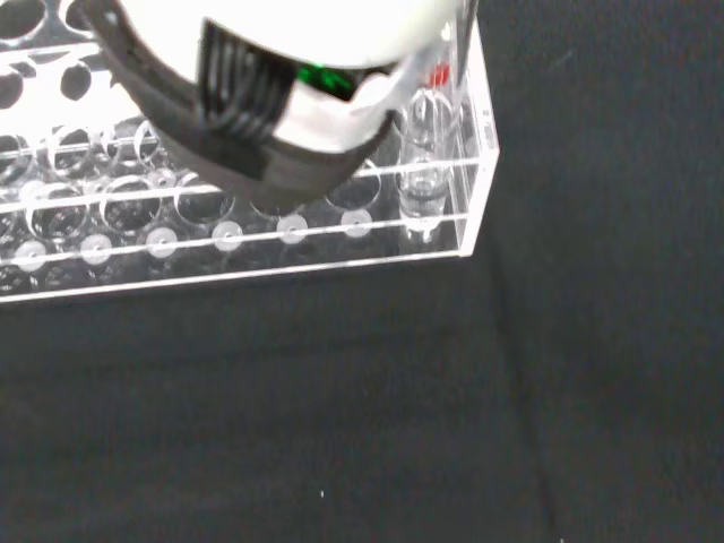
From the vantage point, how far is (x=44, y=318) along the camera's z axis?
0.254 meters

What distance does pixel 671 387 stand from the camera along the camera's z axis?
0.237 metres

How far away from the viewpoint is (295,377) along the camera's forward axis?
0.796 feet

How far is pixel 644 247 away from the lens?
254mm

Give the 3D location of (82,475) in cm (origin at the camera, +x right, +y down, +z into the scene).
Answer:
(-9.5, 6.8, 23.4)

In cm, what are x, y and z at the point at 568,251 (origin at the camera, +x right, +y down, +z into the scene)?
(7.5, -0.8, 25.5)

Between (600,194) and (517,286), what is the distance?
49 millimetres

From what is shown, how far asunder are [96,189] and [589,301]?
187mm

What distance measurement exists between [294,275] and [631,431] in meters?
0.128

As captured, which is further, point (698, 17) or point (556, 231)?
point (698, 17)

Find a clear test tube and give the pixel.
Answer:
[424, 153]

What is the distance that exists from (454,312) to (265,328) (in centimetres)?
6.8

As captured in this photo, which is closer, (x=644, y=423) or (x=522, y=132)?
(x=644, y=423)

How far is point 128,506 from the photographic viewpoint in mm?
230

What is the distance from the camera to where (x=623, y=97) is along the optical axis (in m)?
0.276

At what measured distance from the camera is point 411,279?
0.832 ft

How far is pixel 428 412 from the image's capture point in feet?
0.777

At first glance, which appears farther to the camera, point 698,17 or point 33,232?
point 698,17

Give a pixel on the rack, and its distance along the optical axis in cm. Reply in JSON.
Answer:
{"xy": [226, 243], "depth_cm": 25.9}
